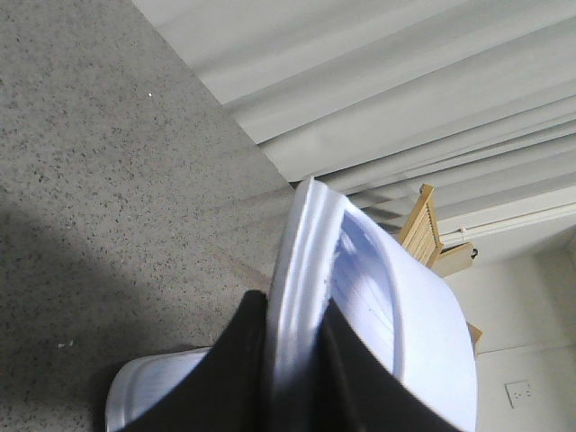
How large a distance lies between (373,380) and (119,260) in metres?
0.316

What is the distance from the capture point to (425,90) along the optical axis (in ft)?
2.472

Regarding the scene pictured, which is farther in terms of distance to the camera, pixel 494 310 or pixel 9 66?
pixel 494 310

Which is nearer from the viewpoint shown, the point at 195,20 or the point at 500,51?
the point at 195,20

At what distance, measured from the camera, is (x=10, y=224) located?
0.269 meters

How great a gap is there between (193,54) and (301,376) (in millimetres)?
565

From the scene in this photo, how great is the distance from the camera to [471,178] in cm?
108.6

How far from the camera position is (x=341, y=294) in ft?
0.520

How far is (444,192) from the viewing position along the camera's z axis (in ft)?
3.736

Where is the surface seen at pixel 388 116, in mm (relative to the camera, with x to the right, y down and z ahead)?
(176, -143, 781)

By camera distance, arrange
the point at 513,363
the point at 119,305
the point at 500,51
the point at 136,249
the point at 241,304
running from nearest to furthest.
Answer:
1. the point at 241,304
2. the point at 119,305
3. the point at 136,249
4. the point at 500,51
5. the point at 513,363

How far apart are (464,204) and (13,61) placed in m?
1.138

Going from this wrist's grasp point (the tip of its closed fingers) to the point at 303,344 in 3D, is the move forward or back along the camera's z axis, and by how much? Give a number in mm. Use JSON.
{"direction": "back", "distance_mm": 25}

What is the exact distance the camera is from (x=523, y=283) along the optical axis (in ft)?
5.908

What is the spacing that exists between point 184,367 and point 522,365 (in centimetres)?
181.8

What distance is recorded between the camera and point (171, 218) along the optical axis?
1.462 feet

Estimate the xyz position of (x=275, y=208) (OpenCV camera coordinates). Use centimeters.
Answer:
(-2.3, 1.8, 78.7)

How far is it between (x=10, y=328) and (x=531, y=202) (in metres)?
1.304

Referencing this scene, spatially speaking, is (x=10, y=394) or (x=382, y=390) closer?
(x=382, y=390)

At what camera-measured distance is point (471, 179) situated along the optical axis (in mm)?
1094

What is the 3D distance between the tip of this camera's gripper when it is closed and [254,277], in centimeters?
50.1

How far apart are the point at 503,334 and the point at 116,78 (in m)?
1.834

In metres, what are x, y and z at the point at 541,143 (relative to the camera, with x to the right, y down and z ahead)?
(0.559, -0.121, 0.990)

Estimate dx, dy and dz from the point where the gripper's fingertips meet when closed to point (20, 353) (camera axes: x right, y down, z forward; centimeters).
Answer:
(-15.0, 5.4, 13.5)

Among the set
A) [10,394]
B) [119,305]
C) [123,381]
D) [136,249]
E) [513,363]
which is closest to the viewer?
[10,394]

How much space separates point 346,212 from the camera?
0.453 feet

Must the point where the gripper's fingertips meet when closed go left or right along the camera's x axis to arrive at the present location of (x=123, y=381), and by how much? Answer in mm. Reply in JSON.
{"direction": "left", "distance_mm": 109}
